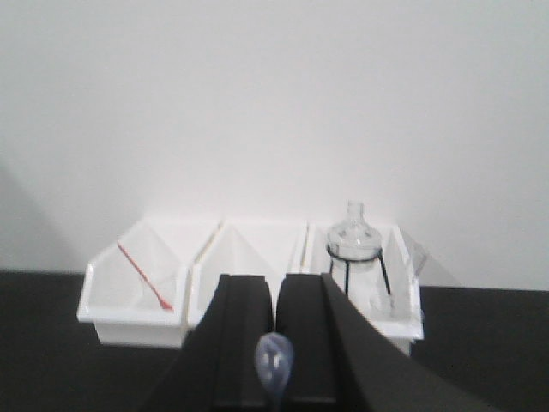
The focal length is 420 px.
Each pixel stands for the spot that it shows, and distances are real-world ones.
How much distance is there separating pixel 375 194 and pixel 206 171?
0.978 ft

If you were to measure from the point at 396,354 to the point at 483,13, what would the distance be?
0.68m

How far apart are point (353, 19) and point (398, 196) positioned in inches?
11.54

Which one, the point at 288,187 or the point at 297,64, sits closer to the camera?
the point at 297,64

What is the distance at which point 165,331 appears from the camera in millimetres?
601

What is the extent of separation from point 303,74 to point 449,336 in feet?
1.49

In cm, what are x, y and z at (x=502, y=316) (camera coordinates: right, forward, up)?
(34.7, 65.0, -18.9)

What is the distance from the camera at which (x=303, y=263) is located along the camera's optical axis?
615 mm

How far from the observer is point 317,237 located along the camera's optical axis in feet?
2.36

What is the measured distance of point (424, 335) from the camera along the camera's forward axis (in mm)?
617

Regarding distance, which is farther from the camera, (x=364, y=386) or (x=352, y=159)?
(x=352, y=159)

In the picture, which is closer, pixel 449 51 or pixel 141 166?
pixel 449 51

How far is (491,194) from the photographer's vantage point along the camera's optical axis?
69.4 cm

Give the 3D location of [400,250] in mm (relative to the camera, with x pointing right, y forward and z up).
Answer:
(187, 632, -86)

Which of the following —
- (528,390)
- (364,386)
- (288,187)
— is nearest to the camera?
(364,386)

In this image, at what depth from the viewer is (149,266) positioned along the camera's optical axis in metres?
0.75

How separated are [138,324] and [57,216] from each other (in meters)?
0.36

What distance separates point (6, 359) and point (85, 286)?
144mm

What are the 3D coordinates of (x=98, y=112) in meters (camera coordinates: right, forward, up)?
(-0.312, 0.754, 0.141)

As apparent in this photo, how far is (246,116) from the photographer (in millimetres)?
718

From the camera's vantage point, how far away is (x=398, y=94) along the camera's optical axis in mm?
673

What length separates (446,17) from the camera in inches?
24.89

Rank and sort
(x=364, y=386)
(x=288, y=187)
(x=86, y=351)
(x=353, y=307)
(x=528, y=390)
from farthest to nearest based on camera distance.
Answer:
1. (x=288, y=187)
2. (x=86, y=351)
3. (x=528, y=390)
4. (x=353, y=307)
5. (x=364, y=386)
